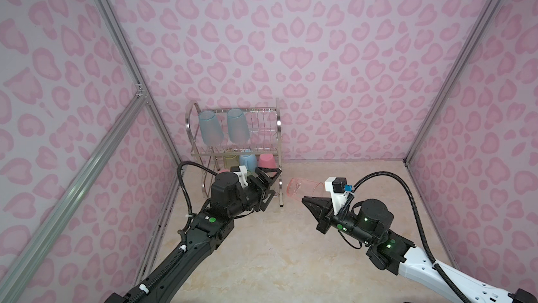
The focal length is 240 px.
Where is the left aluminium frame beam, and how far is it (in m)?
(140, 97), 0.907 m
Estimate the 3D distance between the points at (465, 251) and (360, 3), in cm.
94.8
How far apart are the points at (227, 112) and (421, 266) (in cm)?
73.1
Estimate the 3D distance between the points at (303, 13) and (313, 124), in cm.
43.3
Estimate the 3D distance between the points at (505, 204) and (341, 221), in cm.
56.5
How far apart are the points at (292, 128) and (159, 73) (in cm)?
57.6
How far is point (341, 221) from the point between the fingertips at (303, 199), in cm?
12.6
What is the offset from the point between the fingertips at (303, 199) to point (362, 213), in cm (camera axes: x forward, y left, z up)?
-13.8, -11.8, -2.2
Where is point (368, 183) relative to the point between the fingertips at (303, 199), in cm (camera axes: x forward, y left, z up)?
-10.8, -14.4, 4.3
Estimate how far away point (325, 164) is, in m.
1.23
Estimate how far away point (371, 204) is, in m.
0.55
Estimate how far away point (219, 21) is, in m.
0.80
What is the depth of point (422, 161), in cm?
116.9
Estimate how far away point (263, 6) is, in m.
0.77
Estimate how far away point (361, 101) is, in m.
1.02
